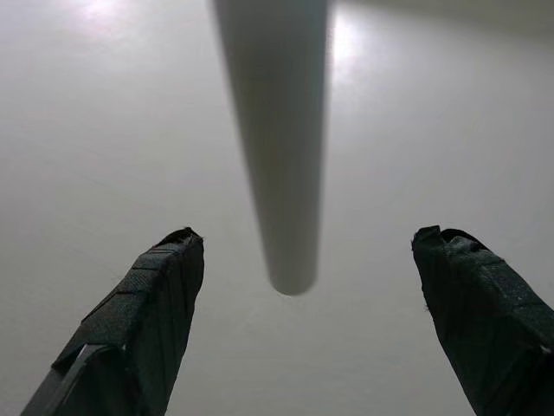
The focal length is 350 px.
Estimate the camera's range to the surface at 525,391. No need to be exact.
6 cm

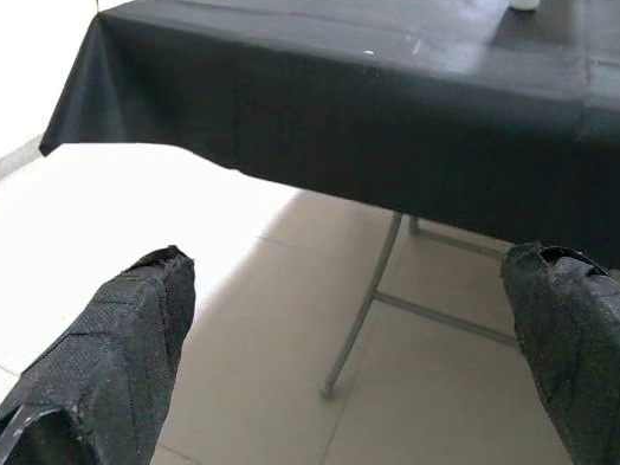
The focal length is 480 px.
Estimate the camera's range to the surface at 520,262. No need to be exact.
9 cm

